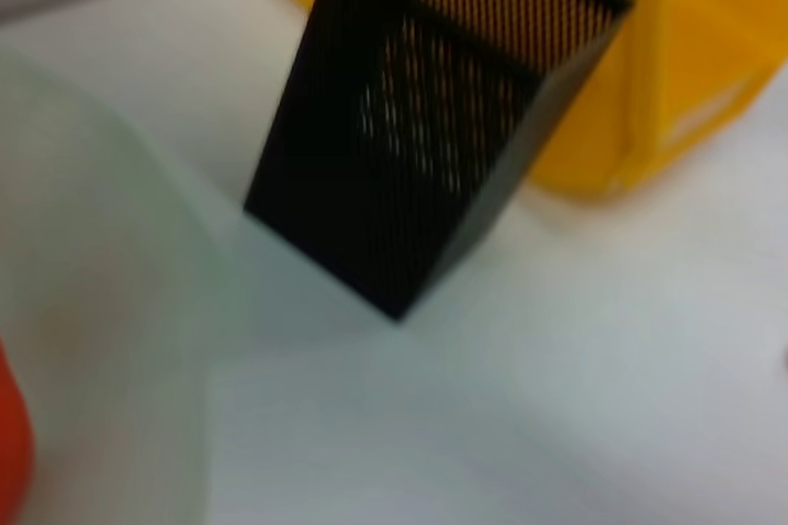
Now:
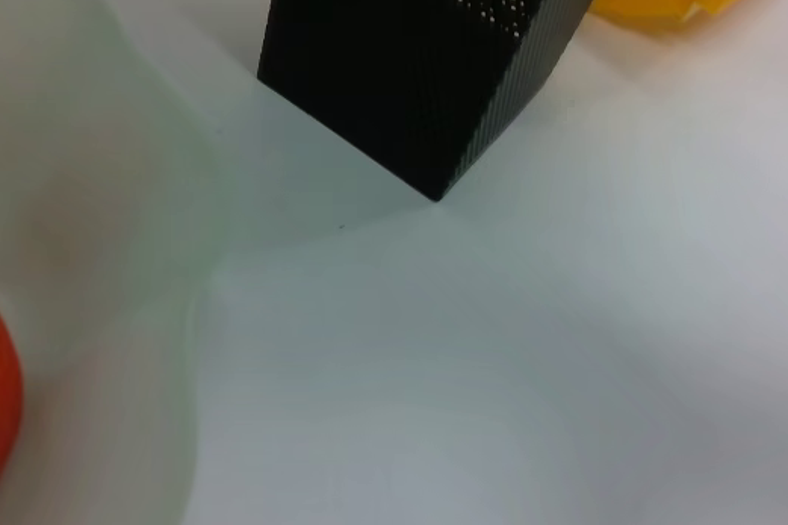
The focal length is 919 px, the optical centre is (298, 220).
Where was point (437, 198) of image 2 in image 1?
[397, 317]
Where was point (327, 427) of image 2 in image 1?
[293, 517]
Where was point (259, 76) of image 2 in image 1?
[246, 205]
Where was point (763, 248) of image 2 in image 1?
[671, 391]
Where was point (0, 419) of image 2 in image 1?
[18, 475]
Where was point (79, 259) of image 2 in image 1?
[85, 346]
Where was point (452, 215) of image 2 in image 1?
[408, 332]
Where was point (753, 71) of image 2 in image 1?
[663, 242]
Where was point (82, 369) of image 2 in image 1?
[89, 438]
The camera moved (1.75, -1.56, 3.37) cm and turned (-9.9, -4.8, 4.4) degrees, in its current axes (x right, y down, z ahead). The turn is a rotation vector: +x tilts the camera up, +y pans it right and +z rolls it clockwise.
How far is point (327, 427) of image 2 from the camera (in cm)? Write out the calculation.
In image 1: (293, 517)
Lens distortion: small
With the camera's turn undone = (293, 517) rotated by (9.9, 4.8, -4.4) degrees = (385, 347)
Shift in y = 347 - 427 = -80 px
Pixels from centre = 347 - 220 = 127 px
Depth = (focal length * move down - pixels from centre * move ahead) / shift = (919 * (-1.56) - 127 * 3.37) / (-80) = (-1433.64 - 427.99) / (-80) = -1861.63 / (-80) = 23.3 cm
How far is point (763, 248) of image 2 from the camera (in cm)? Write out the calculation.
In image 1: (671, 391)
Lens distortion: small
With the camera's turn undone = (671, 391) rotated by (9.9, 4.8, -4.4) degrees = (764, 201)
Shift in y = 201 - 248 = -47 px
Pixels from centre = 201 - 220 = -19 px
Depth = (focal length * move down - pixels from centre * move ahead) / shift = (919 * (-1.56) - (-19) * 3.37) / (-47) = (-1433.64 - (-64.03)) / (-47) = -1369.61 / (-47) = 29.1 cm
